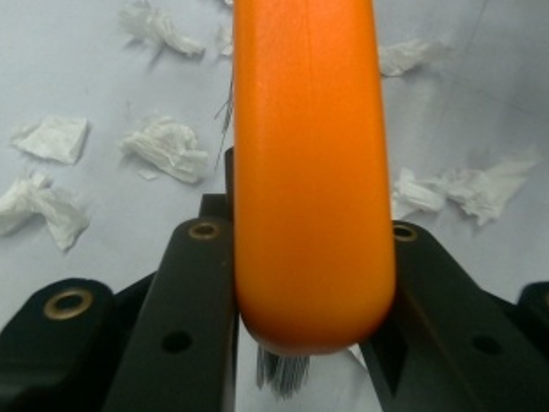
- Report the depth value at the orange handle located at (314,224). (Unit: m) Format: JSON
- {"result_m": 0.068}
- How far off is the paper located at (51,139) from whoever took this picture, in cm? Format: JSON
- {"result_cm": 21.9}
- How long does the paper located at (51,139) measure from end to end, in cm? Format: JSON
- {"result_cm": 4.2}
